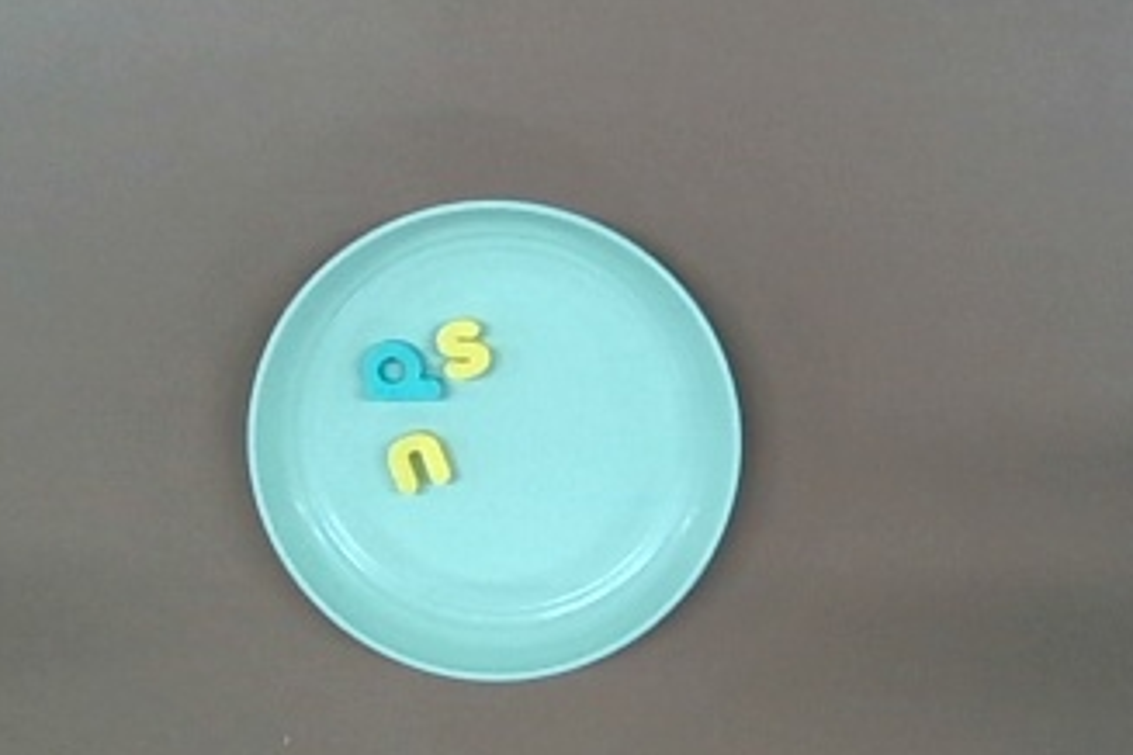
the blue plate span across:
197 millimeters
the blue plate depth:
562 millimeters
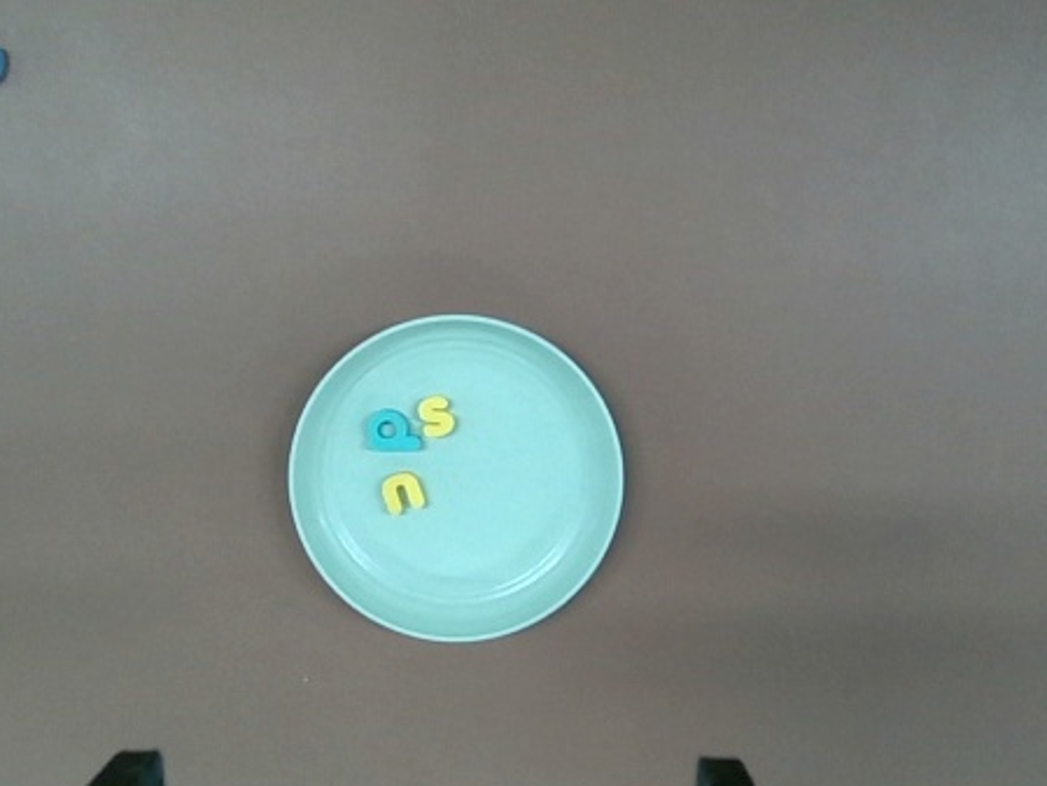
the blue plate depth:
563 millimeters
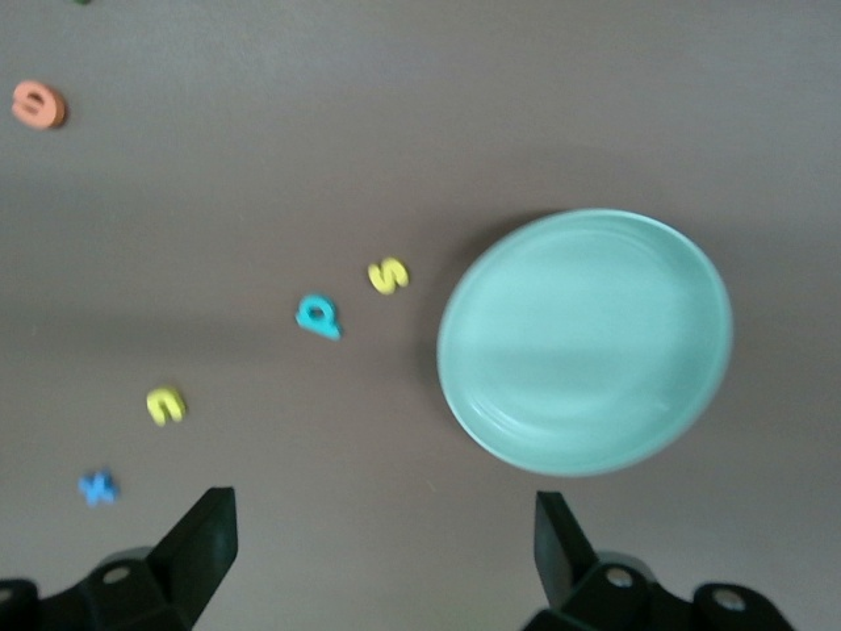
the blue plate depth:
367 millimeters
